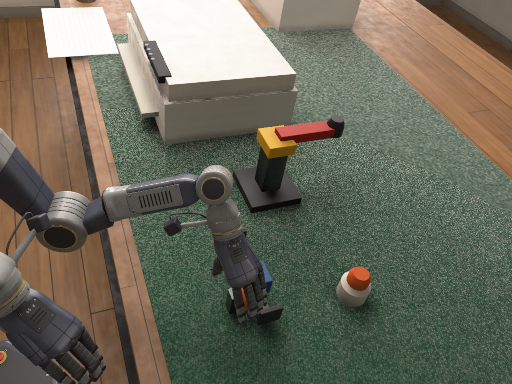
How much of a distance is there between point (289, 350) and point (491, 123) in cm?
136.0

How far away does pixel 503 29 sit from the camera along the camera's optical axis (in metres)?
4.272

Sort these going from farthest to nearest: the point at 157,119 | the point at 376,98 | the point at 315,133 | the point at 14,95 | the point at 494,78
the point at 14,95
the point at 494,78
the point at 376,98
the point at 157,119
the point at 315,133

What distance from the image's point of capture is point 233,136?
4.988 ft

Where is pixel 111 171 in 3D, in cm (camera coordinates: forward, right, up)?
(133.2, -43.0, 6.1)

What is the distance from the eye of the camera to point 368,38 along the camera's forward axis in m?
2.234

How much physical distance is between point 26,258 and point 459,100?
6.527 ft

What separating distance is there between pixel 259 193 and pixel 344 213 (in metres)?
0.261

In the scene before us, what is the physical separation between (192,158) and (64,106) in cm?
168.1

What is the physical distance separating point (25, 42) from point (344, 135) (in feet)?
8.690

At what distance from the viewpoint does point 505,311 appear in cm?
115.9

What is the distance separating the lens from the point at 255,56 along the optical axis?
1494 millimetres

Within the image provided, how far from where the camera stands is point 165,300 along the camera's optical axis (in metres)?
1.048

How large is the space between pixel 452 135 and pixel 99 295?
61.15 inches

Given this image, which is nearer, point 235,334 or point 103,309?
point 235,334

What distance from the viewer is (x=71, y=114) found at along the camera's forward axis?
268.0cm

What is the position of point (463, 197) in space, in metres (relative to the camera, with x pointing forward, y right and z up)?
(1.459, 0.676, -0.018)

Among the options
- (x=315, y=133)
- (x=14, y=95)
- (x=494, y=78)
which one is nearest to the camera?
(x=315, y=133)

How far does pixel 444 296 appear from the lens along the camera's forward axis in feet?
3.828

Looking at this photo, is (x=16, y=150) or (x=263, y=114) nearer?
(x=16, y=150)

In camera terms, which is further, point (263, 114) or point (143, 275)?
point (263, 114)

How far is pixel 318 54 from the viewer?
2.027 metres

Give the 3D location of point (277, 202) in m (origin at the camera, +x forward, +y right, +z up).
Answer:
(1.293, 0.062, -0.030)
